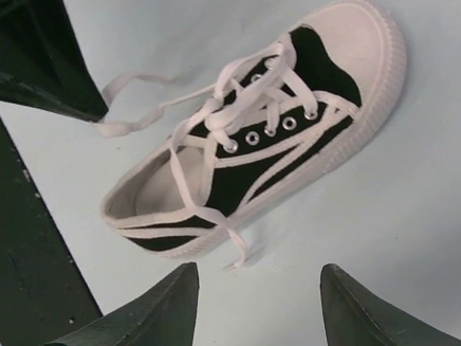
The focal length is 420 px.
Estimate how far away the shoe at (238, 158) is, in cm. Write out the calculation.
Real size ≈ 22.4 cm
Opposite edges: (111, 224), (404, 73)
Apparent size = sqrt((404 - 111)^2 + (224 - 73)^2) = 330 px
Depth = focal length * real size / apparent size = 420 * 22.4 / 330 = 28.5 cm
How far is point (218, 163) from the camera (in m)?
0.265
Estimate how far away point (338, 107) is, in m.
0.275
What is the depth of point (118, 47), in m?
0.386
